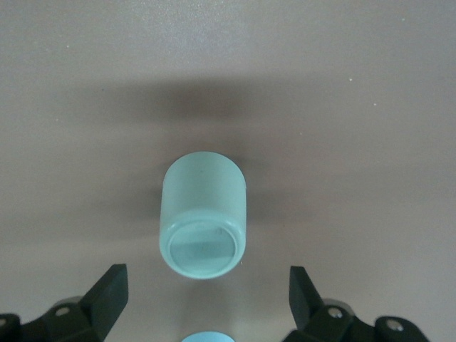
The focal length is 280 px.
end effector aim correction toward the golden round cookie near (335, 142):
golden round cookie not found
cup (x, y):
(204, 214)
